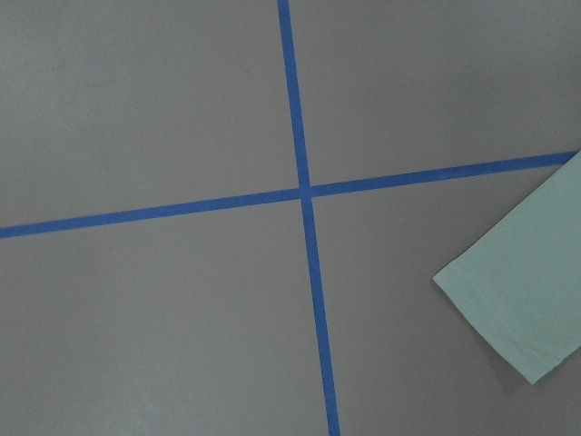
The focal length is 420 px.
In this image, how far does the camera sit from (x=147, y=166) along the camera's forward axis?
0.40 m

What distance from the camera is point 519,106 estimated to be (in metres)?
0.37

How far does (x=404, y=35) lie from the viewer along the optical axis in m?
0.38

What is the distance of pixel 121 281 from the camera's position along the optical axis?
0.40m

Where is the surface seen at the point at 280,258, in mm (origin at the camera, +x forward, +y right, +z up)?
(387, -10, -35)

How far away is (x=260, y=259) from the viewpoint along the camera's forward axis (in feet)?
1.27

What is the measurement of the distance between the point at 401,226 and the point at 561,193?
0.14 metres

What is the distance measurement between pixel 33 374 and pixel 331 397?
28.5 cm

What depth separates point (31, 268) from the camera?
405 mm

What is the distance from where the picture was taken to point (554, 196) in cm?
36.8

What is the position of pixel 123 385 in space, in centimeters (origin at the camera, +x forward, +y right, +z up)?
(39.6, -15.7, -15.5)

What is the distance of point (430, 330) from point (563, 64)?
0.861 feet

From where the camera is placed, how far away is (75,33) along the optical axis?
0.41 meters

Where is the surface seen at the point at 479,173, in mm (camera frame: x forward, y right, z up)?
(373, 167, 42)

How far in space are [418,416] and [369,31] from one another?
13.73 inches

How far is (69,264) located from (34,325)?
68 mm

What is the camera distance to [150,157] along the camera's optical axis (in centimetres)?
39.8

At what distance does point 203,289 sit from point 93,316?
10.9 centimetres
